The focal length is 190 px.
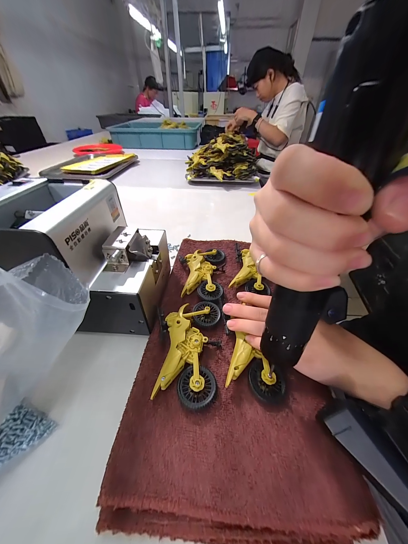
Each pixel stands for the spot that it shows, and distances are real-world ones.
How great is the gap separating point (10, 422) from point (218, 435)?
0.172m

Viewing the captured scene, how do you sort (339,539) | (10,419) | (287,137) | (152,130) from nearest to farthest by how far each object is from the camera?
(339,539) < (10,419) < (152,130) < (287,137)

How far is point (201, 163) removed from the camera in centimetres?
64.0

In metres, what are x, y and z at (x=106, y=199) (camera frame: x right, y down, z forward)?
(-0.114, -0.084, 0.224)

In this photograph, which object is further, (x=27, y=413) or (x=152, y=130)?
(x=152, y=130)

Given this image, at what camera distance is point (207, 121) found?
1.441 m

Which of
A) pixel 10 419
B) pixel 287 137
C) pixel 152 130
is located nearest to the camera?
pixel 10 419

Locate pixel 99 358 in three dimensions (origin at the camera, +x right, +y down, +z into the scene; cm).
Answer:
(-12.2, 10.1, 22.5)

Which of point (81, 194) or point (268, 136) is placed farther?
point (268, 136)

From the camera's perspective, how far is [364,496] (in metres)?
0.139

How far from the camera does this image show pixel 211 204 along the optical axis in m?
0.666

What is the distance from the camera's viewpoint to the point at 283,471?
0.147 meters

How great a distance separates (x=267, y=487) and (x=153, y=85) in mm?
3005

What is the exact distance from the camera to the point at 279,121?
1.068 m

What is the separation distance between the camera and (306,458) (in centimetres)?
15.2

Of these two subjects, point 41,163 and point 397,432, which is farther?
point 41,163

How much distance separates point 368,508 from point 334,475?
0.023 meters

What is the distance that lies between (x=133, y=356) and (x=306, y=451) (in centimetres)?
19.2

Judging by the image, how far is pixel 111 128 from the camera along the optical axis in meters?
1.006

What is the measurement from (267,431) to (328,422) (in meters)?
0.050

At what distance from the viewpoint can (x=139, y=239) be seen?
23.2 cm

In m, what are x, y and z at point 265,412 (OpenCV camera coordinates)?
(0.057, 0.131, 0.178)

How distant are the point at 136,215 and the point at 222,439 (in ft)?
2.201
